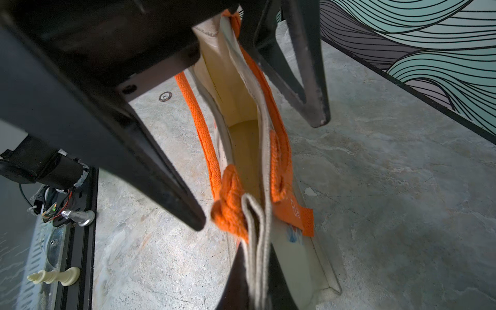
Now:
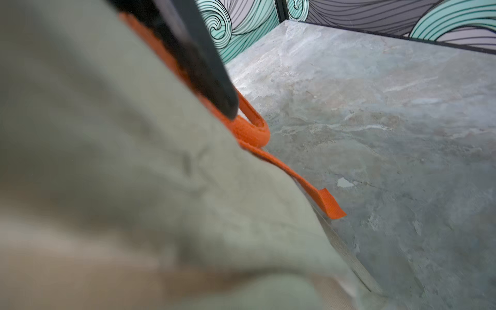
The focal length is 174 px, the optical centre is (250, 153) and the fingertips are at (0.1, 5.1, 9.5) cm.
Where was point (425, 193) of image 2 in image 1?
[364, 209]
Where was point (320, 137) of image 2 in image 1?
[299, 148]
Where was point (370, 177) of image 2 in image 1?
[330, 191]
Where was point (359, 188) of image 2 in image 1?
[320, 198]
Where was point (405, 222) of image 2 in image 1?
[346, 229]
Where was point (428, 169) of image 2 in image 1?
[371, 192]
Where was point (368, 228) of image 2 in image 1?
[320, 230]
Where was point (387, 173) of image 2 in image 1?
[342, 190]
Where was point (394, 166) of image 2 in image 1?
[349, 185]
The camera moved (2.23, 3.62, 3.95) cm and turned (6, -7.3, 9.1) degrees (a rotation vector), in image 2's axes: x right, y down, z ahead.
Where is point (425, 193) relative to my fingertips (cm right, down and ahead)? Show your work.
Same point in image 1: (364, 209)
Lens distortion: small, but non-square pixels can throw off triangulation
Estimated depth ≈ 21.4 cm
Right of the camera ≈ 21.5 cm
Down from the camera ≈ 4.5 cm
From the fingertips = (right, down, depth) - fingertips = (21.5, 4.5, 21.4) - (0.1, 5.1, 9.5) = (21.4, -0.6, 11.9) cm
Between the fingers? no
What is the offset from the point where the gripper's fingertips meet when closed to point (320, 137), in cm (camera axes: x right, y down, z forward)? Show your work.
Same point in image 1: (299, 148)
Lens distortion: small
With the camera's turn undone = (299, 148) rotated by (-6, 7.3, -9.1) degrees = (324, 157)
Shift in y = 157 - 137 = 20 px
Pixels from centre = 157 - 153 = 4 px
Depth = (focal length × move down - pixels from centre × move ahead) / shift = (174 × 3.62 - 4 × 3.95) / 20 = (629.88 - 15.8) / 20 = 614.08 / 20 = 30.7 cm
Right of the camera = (x - centre x) × depth / focal length = (320 - 250) × 30.7 / 174 = 12.4 cm
Down from the camera = (y - centre y) × depth / focal length = (137 - 153) × 30.7 / 174 = -2.8 cm
From the fingertips = (right, down, depth) - fingertips = (12.4, -2.8, 30.7) - (0.1, 5.1, 9.5) = (12.3, -7.9, 21.2) cm
Between the fingers? no
